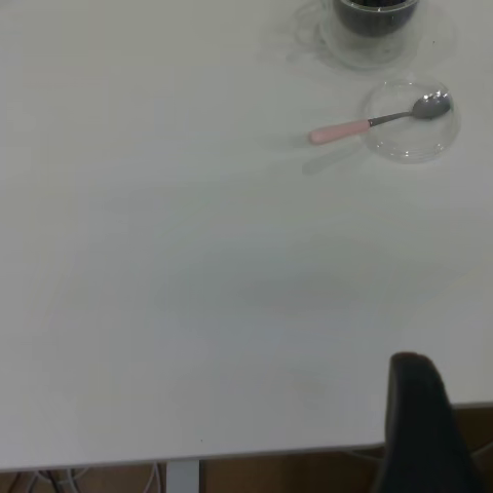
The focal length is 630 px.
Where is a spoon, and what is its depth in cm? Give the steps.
Pixel: (432, 105)
Edges: (312, 143), (450, 100)
Size in the image = √((450 − 312)² + (143 − 100)²) = 145 px
Real size ≈ 13.1 cm
Depth = focal length × real size ÷ size in the image = 630 × 13.1 ÷ 145 = 56.9 cm
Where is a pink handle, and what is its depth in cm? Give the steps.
Pixel: (328, 134)
Edges: (309, 139), (369, 124)
Size in the image = √((369 − 309)² + (139 − 124)²) = 62 px
Real size ≈ 5.4 cm
Depth = focal length × real size ÷ size in the image = 630 × 5.4 ÷ 62 = 54.9 cm
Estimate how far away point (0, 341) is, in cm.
48.9
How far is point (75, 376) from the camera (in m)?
0.48
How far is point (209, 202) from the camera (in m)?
0.54
